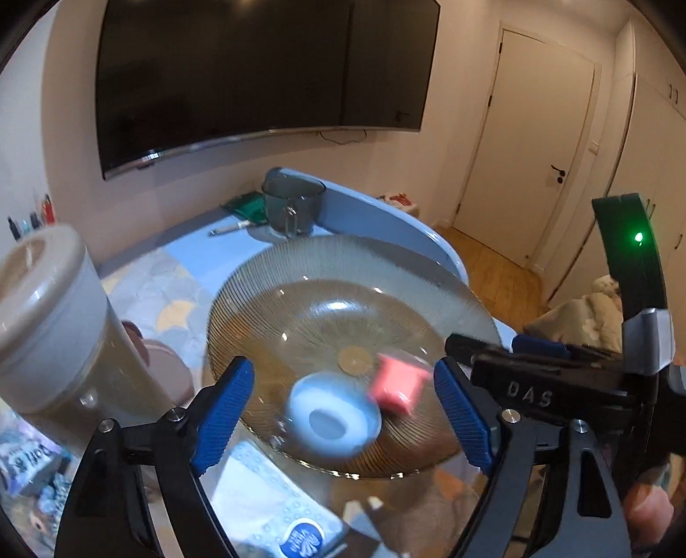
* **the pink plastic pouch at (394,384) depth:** 214 mm
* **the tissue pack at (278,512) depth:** 108 mm
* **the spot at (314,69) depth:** 382 mm
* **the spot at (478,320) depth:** 257 mm
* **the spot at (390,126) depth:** 687 mm
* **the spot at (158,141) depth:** 251 mm
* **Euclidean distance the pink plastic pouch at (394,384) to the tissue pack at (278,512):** 140 mm
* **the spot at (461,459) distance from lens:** 191 mm
